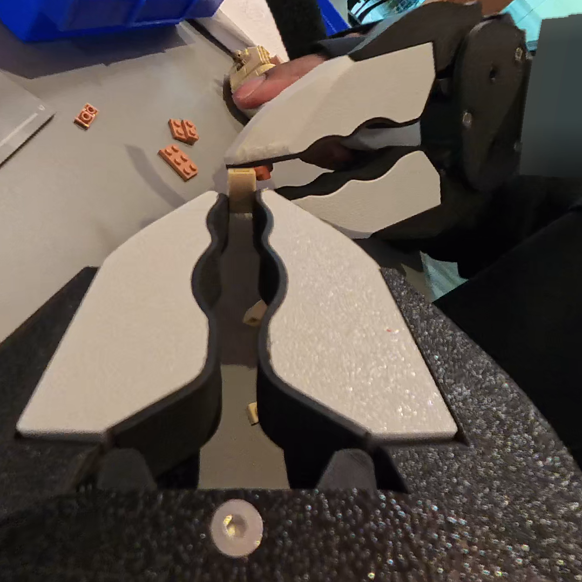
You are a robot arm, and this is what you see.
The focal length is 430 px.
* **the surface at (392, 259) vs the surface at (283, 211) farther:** the surface at (392, 259)
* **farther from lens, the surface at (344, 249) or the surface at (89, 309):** the surface at (344, 249)
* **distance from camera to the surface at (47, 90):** 20 cm
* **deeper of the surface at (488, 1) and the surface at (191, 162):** the surface at (488, 1)
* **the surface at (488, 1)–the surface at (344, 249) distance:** 174 cm
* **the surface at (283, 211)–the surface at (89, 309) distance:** 5 cm
